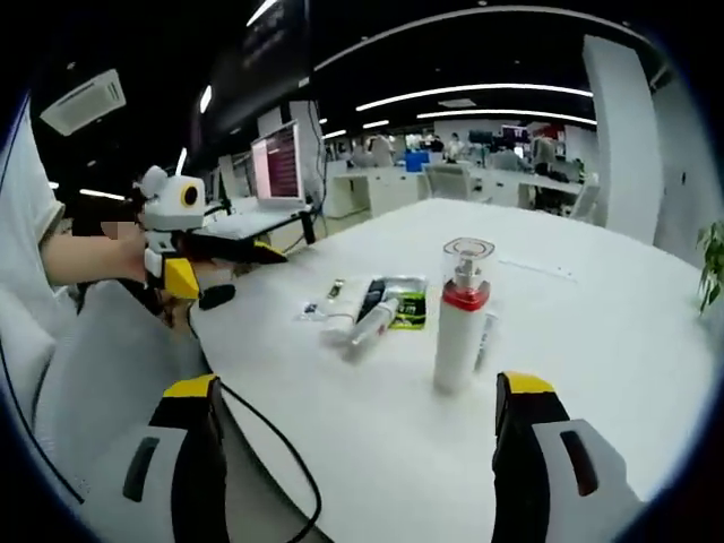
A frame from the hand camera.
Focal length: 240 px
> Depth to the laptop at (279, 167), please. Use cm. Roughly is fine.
Approx. 64 cm.
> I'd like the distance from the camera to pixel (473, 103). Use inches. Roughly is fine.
Approx. 174 in.
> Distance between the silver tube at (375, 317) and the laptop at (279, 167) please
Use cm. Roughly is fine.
Approx. 55 cm.
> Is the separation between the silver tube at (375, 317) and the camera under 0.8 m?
Yes.
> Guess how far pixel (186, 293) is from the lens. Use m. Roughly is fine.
Approx. 0.17 m.
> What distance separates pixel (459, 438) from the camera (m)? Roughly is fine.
Approx. 0.18 m.
